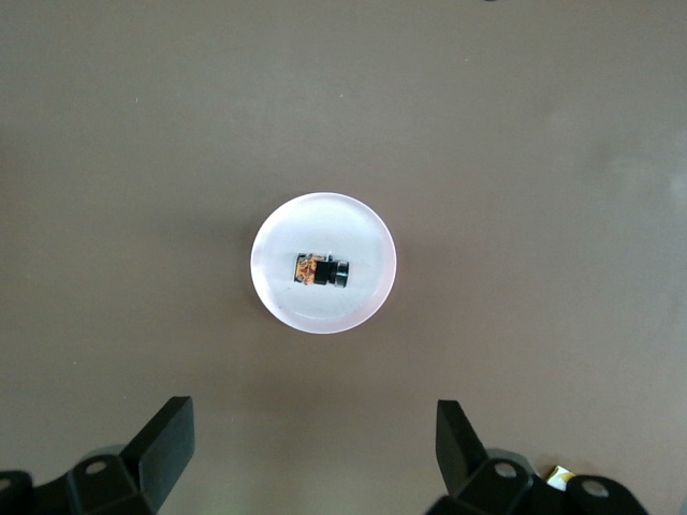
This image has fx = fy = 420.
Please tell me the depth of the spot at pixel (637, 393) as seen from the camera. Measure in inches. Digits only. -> 24.8
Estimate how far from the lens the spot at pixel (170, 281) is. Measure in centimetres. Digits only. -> 53.2
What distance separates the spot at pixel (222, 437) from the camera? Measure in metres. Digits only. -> 0.584
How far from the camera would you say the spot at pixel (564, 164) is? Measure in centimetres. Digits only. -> 54.5
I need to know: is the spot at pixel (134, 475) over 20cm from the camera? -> Nope
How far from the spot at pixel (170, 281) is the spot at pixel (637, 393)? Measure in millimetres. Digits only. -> 701
